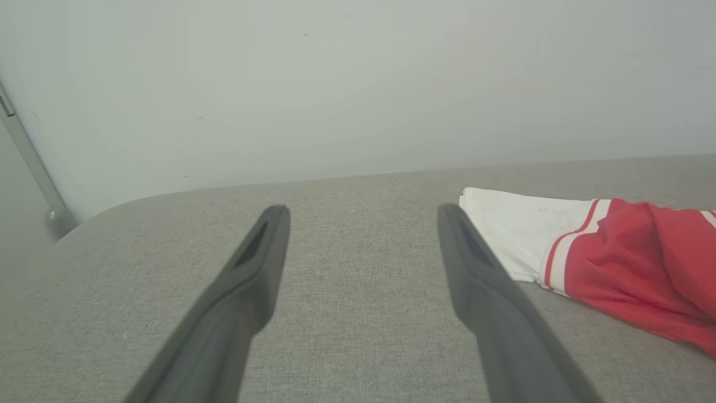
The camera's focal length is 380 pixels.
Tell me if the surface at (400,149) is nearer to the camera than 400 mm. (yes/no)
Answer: No.
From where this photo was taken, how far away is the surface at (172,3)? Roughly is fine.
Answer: Around 576 mm.
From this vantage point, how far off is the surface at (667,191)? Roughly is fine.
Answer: Around 361 mm.
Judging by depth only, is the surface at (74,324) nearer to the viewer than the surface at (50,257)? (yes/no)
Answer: Yes.
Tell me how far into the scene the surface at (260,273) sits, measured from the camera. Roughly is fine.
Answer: Around 83 mm.
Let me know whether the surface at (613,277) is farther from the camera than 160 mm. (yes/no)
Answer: Yes.
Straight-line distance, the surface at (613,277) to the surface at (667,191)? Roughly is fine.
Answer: Around 205 mm.
